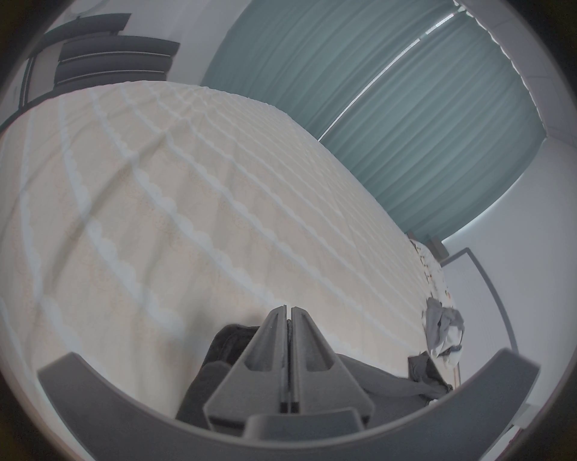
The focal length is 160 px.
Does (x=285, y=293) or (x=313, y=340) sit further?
(x=285, y=293)

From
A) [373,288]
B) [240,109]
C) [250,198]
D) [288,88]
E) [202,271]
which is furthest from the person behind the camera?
[288,88]

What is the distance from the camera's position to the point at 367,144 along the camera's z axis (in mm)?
1199

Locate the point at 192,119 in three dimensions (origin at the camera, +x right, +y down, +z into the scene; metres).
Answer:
(-0.204, -0.239, 0.255)

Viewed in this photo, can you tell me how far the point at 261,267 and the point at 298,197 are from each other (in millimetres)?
190

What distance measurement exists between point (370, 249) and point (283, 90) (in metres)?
1.62

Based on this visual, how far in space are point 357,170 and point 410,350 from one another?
1.44 m

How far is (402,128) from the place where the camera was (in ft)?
3.30

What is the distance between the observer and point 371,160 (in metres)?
1.25

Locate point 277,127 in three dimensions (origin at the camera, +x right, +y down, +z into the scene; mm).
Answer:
(-43, -424, 568)

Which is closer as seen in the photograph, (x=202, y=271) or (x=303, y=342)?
(x=303, y=342)

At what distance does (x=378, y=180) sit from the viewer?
4.342 ft

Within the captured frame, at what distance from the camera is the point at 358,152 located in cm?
126.2

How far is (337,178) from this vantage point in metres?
0.61

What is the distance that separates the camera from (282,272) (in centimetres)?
19.0

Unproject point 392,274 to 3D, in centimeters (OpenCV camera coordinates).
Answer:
(32.0, 13.5, 41.6)

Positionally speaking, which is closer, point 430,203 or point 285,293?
point 285,293

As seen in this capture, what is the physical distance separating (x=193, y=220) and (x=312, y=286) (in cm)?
17.0

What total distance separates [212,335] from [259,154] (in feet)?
1.11

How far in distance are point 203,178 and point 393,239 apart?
809 mm

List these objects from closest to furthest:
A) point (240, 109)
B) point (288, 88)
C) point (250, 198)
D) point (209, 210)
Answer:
point (209, 210) → point (250, 198) → point (240, 109) → point (288, 88)

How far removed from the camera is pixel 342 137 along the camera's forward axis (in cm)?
124.7

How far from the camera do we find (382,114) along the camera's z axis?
1.01m
